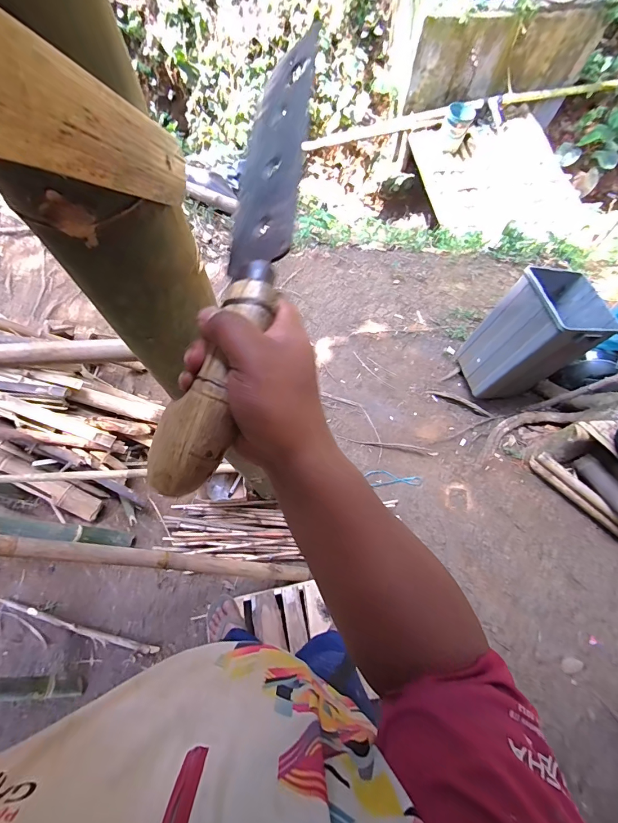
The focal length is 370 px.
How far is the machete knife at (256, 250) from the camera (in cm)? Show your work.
Edge pixels: (318, 23), (169, 498)
Real size across the line of sight ~ 36.3 cm
Apparent size = sqrt((318 - 169)**2 + (498 - 23)**2) = 498 px
Distance from the camera = focal length * real size / apparent size = 370 * 36.3 / 498 = 27.0 cm
